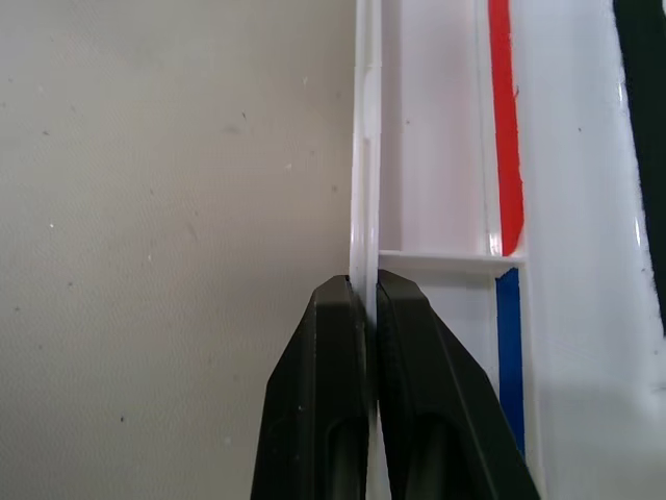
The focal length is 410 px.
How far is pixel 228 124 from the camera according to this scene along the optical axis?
0.379 ft

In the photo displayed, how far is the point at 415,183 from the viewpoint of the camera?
0.11 m

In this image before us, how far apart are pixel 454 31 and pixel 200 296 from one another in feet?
0.35

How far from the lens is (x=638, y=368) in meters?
0.10

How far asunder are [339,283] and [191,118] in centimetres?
6.8

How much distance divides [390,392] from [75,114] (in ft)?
0.38

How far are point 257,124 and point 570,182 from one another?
0.295 ft

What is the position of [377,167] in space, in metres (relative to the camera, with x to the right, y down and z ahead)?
(0.012, -0.021, 0.103)

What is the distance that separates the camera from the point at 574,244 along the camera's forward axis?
11.1cm

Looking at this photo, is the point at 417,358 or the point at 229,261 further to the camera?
the point at 229,261

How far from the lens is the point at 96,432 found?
0.10 meters

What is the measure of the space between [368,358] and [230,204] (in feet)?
0.19

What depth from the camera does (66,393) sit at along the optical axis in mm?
99

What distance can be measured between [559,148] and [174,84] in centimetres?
11.2

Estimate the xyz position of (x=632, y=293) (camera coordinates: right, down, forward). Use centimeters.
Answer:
(8.2, 1.1, 10.9)

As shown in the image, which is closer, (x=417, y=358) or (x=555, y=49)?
(x=417, y=358)

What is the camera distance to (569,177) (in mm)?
115

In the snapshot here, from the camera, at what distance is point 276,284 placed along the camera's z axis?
0.347ft

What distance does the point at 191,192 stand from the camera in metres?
0.11

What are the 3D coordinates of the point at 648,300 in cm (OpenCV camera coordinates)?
(8.6, 1.3, 10.8)

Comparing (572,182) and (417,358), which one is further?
(572,182)
